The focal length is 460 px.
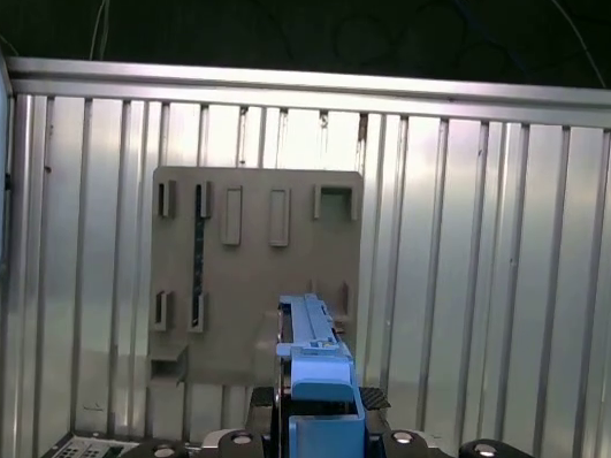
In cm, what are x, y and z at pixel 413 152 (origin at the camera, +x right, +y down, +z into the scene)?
(10.7, -7.6, 45.9)

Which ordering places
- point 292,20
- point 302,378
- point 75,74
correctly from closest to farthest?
point 302,378 < point 75,74 < point 292,20

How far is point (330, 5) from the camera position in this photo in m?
1.27

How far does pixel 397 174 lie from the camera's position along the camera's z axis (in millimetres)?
462

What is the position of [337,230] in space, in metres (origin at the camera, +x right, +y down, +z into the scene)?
(0.031, 0.002, 0.451)

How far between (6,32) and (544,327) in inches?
60.27

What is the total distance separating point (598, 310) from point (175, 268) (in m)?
0.42

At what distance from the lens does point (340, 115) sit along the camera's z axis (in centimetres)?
45.7

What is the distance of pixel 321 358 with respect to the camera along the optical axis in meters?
0.14

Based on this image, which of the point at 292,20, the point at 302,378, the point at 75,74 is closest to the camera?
the point at 302,378

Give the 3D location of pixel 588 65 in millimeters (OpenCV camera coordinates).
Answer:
(779, -452, 1283)

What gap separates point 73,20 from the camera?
4.185ft

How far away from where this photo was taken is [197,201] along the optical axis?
0.42 m

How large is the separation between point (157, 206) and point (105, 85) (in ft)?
0.46

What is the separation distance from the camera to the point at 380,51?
50.12 inches

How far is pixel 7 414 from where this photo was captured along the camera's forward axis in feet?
1.51

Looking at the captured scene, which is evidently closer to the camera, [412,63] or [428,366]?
[428,366]

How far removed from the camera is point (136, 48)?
1275 mm

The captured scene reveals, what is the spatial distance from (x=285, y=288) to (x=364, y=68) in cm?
98.3

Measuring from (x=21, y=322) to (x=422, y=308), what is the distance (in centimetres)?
41.5

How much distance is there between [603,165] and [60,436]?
620 millimetres

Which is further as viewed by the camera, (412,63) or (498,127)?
(412,63)
